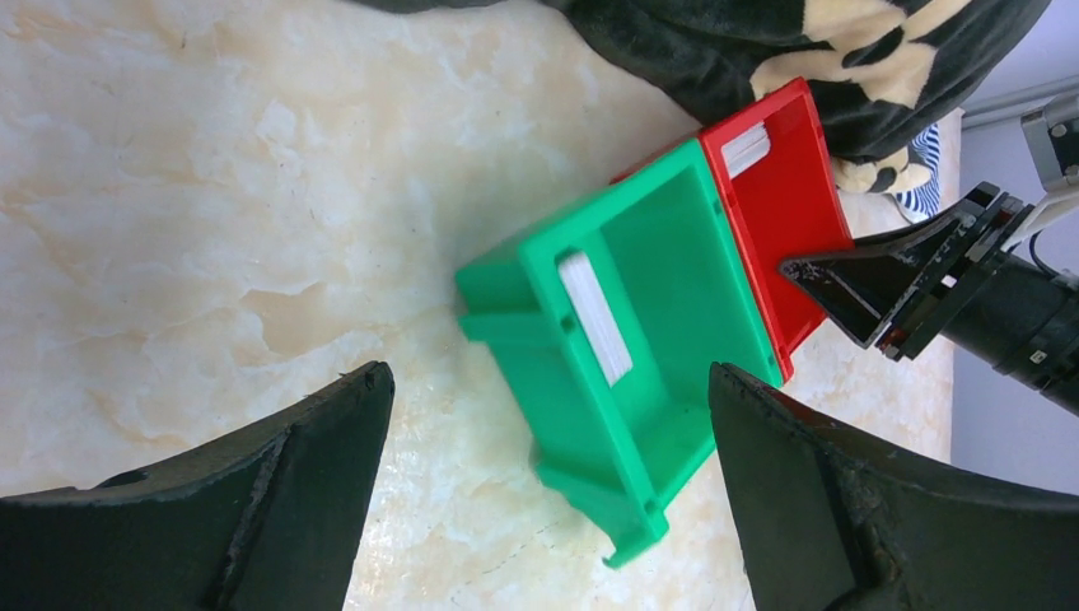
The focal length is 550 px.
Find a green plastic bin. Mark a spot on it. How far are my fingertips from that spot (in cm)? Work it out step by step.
Where the fingertips would meet: pixel (548, 376), depth: about 14.9 cm
Green plastic bin: pixel (624, 433), depth: about 22.7 cm
Forward = object depth - fingertip depth = 22.7 - 14.9 = 7.8 cm
Right of the fingertips: about 3.1 cm
Down from the fingertips: about 3.3 cm
Distance = sqrt(forward^2 + right^2 + down^2) = sqrt(7.8^2 + 3.1^2 + 3.3^2) = 9.0 cm
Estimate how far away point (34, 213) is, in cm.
17.5
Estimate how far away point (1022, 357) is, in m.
0.288
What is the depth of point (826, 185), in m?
0.346
